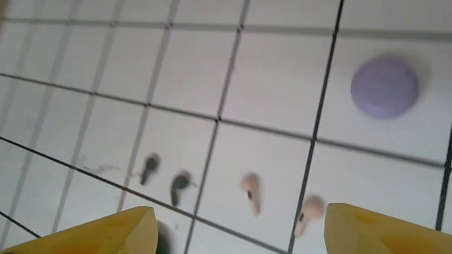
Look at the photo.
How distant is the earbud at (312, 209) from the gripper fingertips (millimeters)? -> 185
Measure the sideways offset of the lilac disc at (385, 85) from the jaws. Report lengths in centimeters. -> 11.4 right
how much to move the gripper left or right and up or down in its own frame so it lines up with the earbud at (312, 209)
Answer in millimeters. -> 64 right / 120 down
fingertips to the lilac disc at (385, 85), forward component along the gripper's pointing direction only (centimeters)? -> 15.1
